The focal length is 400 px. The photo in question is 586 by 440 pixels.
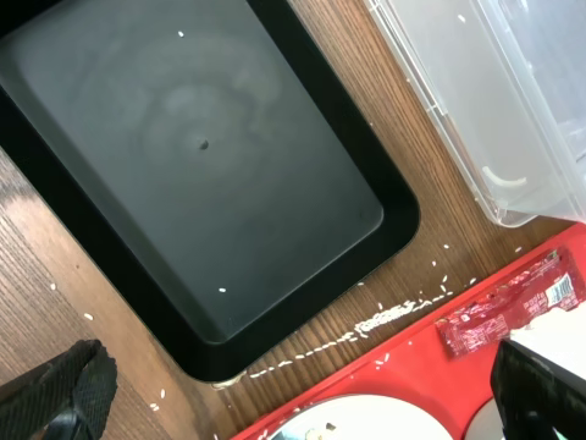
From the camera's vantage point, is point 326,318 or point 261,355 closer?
point 261,355

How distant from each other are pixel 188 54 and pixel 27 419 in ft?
0.84

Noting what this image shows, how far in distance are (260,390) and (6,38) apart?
0.978ft

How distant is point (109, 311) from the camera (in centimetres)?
28.2

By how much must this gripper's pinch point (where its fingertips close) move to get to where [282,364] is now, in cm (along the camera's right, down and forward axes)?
(-0.9, 7.6, 20.6)

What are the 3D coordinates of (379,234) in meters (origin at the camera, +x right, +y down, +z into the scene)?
(0.066, 0.011, 0.301)

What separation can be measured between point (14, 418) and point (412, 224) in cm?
25.2

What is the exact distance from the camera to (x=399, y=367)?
312 mm

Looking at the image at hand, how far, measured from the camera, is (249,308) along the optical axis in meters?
0.29

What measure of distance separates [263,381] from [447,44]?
27.2cm

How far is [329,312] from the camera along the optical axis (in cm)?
30.4

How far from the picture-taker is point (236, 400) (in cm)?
29.8

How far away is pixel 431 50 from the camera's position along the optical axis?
0.922ft

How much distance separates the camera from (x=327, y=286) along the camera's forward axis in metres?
0.29

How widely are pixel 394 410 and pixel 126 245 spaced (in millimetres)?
240

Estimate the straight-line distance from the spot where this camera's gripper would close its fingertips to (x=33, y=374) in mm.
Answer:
54

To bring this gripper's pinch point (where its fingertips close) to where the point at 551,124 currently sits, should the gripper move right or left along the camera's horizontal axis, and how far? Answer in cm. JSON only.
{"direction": "right", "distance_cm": 13.3}

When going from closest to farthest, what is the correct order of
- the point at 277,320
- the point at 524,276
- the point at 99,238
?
the point at 99,238 → the point at 277,320 → the point at 524,276

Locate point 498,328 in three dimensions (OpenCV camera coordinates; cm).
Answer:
(16.1, 8.4, 30.3)

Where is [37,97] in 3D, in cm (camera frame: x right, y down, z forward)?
(-17.0, -8.1, 26.6)

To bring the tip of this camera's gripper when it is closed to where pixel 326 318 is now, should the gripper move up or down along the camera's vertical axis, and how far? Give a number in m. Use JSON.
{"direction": "down", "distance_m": 0.042}

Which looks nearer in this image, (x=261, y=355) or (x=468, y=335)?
(x=261, y=355)

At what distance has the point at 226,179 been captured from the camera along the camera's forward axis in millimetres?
286

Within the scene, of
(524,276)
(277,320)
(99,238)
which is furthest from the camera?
(524,276)

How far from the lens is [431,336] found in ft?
1.03

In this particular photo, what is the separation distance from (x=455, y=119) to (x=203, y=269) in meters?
0.22
